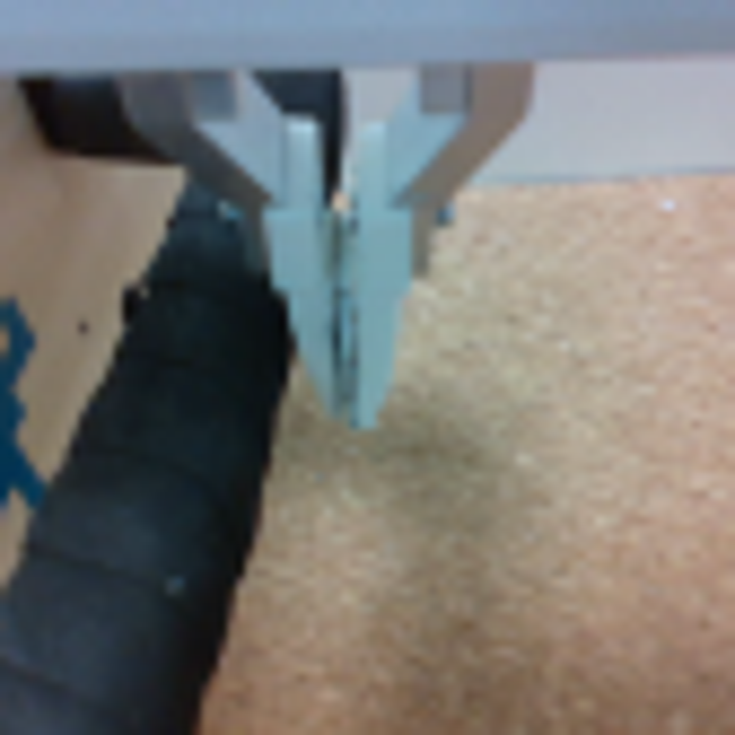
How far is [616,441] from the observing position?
32.1 centimetres

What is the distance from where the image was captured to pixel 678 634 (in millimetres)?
270

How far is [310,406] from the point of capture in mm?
352

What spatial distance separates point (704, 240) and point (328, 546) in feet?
0.669

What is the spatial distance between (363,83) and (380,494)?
7.54 inches

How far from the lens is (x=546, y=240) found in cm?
40.0

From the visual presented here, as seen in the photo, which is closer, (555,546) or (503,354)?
(555,546)

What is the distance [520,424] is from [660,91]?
0.164 m

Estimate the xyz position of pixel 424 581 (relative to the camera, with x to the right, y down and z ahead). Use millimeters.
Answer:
(15, 68, 294)

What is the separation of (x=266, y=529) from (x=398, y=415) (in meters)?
0.066

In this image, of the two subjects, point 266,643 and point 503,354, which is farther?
point 503,354

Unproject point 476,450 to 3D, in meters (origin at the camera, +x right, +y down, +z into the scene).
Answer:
(0.036, 0.029, 0.327)

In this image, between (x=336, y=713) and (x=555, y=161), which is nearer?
(x=336, y=713)

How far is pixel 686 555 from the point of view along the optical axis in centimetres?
28.7

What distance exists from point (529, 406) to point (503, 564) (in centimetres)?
6.7

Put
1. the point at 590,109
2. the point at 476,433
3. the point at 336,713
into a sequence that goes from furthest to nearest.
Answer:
the point at 590,109, the point at 476,433, the point at 336,713

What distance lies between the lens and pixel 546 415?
13.14 inches

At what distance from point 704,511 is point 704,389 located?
2.09 inches

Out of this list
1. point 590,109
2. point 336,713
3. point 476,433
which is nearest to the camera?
point 336,713

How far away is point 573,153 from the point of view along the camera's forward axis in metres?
0.417

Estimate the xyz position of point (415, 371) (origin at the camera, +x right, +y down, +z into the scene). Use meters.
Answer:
(0.015, 0.001, 0.358)

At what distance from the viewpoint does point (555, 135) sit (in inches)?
16.23

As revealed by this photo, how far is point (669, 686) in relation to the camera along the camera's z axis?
26.0cm
